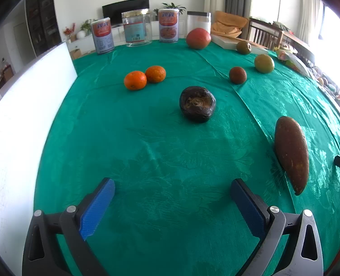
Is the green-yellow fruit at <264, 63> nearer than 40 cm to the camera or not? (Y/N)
Y.
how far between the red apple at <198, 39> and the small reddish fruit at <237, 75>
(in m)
0.179 m
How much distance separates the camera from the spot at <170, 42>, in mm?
369 mm from the camera.
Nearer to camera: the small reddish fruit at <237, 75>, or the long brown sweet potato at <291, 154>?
The long brown sweet potato is closer to the camera.
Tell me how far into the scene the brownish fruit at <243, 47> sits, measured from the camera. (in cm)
Maybe 31.3 cm.
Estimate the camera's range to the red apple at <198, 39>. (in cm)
Close to 28.5 cm.
